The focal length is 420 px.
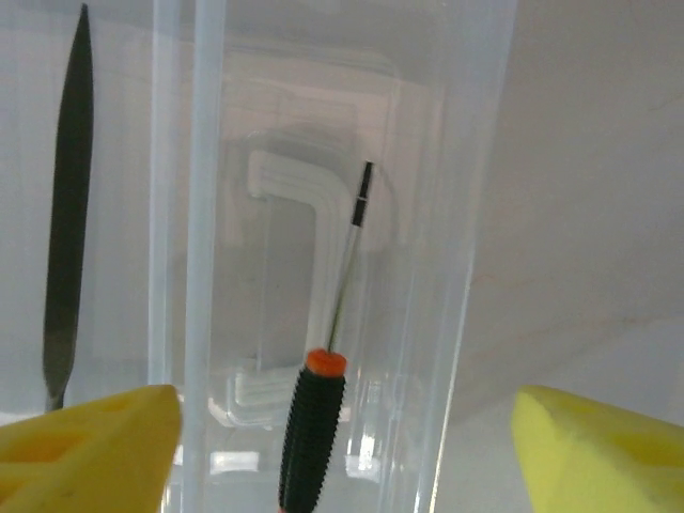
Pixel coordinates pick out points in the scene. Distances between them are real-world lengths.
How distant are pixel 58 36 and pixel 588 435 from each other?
0.795ft

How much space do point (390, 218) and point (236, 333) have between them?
102mm

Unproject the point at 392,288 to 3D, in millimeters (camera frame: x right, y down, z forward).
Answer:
(28, 17, 226)

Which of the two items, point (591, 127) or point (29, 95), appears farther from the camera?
point (591, 127)

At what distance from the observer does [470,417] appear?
0.817ft

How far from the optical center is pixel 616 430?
0.072m

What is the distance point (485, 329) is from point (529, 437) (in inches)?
6.16

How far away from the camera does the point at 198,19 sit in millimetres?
192

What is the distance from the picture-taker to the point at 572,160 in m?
0.222

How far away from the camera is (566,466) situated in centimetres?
7.3

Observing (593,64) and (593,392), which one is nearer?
(593,64)

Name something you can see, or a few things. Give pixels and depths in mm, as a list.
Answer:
- file (67, 214): 202 mm
- screwdriver (314, 426): 109 mm

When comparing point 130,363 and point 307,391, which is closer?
point 307,391

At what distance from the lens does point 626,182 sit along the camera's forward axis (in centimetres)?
22.7

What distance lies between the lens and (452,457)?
0.254 metres

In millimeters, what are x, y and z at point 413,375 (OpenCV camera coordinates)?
(42, 68, 239)

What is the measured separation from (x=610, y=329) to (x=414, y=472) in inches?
5.70

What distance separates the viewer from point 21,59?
188 mm
